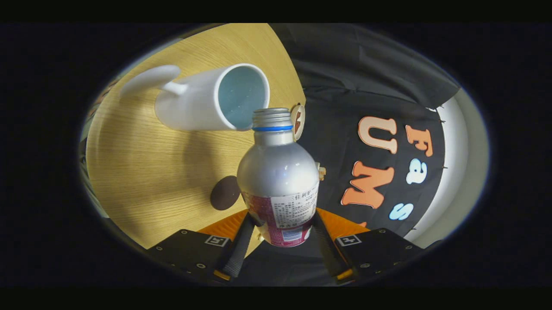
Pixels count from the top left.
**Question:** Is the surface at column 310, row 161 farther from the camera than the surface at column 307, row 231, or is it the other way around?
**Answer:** the surface at column 307, row 231

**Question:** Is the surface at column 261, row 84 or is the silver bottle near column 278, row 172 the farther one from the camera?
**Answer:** the surface at column 261, row 84

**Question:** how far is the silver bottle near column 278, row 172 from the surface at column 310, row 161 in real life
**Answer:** 0.028 meters

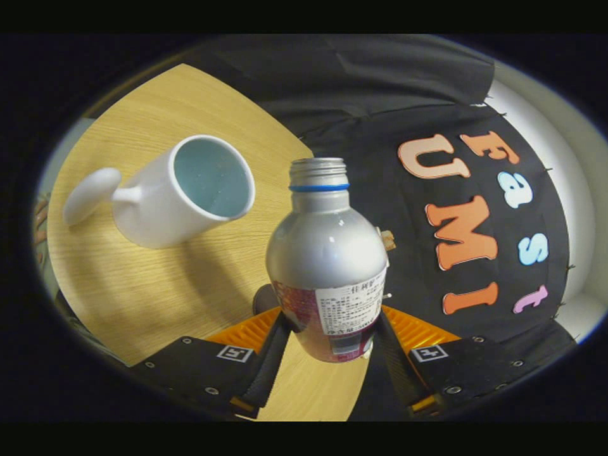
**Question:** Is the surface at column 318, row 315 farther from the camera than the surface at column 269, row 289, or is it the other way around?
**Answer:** the surface at column 269, row 289

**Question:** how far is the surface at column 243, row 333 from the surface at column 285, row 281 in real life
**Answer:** 0.049 meters

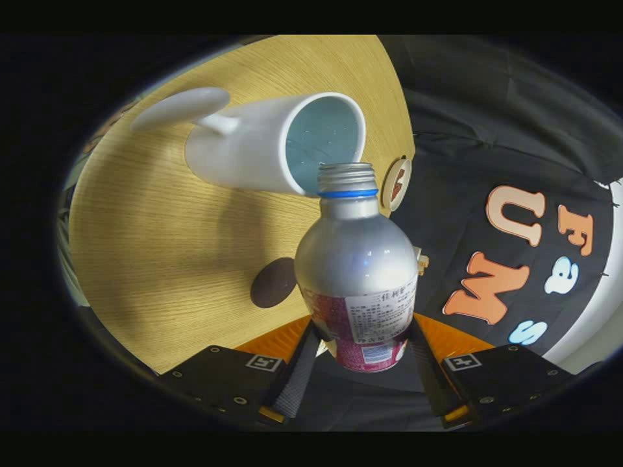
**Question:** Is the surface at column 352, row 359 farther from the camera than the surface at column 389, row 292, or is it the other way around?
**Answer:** the surface at column 352, row 359

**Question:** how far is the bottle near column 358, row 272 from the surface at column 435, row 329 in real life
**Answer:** 0.071 meters

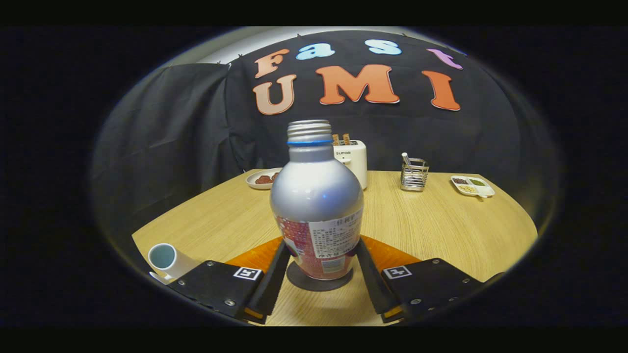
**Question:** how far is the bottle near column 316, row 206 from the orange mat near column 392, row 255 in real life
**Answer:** 0.077 meters

